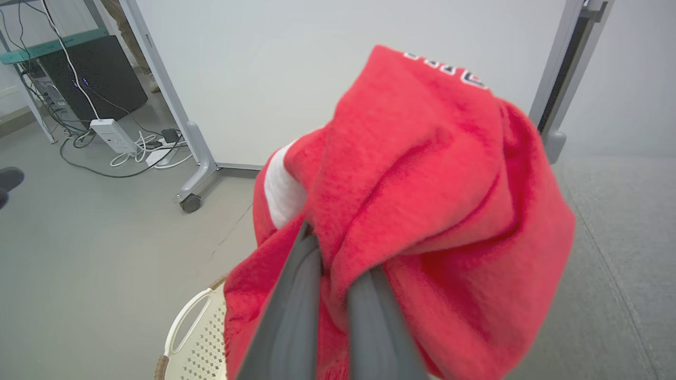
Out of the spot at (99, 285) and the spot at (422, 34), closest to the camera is the spot at (422, 34).
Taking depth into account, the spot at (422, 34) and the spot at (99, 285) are 101.4 centimeters apart.
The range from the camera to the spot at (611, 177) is 29.6 centimeters.
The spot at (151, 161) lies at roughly 113.6 centimeters from the camera.
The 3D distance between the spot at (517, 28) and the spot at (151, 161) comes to 136.2 centimeters.
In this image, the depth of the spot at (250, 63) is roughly 65.8 centimeters.
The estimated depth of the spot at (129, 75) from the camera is 172.5 centimeters.
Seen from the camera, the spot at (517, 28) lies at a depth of 47.5 centimeters.
